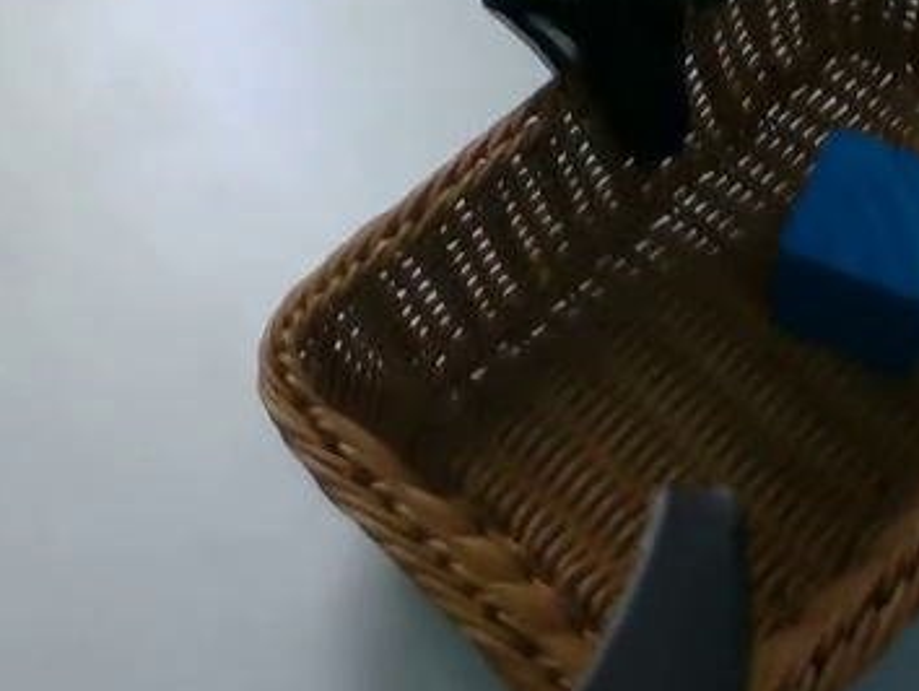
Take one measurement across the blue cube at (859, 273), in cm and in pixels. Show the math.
Physical size ≈ 6.9 cm
Edges: (834, 349), (900, 150)
Size in pixels = sqrt((900 - 834)^2 + (349 - 150)^2) = 210 px
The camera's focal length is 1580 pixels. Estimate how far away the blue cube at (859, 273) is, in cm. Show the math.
Depth = focal length * physical size / size in pixels = 1580 * 6.9 / 210 = 51.9 cm
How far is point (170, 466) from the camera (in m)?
0.51
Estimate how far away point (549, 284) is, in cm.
54.1
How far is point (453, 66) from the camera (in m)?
0.63
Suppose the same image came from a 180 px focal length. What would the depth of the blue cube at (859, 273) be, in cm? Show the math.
Depth = focal length * physical size / size in pixels = 180 * 6.9 / 210 = 5.9 cm
